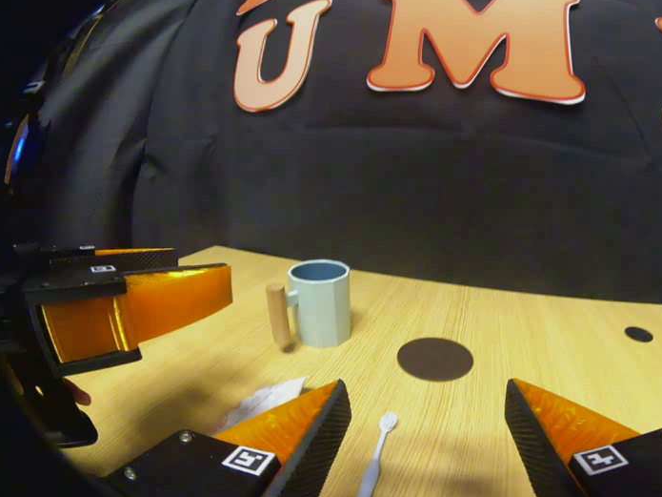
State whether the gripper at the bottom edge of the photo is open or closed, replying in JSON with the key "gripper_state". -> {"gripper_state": "open"}
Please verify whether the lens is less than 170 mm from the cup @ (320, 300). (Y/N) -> N
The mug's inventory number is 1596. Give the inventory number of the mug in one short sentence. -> The mug's inventory number is 1596.
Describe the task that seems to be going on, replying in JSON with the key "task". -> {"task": "tabletop manipulation, possibly picking up the toothbrush and putting it in the mug"}
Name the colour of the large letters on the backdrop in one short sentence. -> The large letters are orange with a pale edge.
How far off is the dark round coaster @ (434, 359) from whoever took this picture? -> Roughly 314 mm.
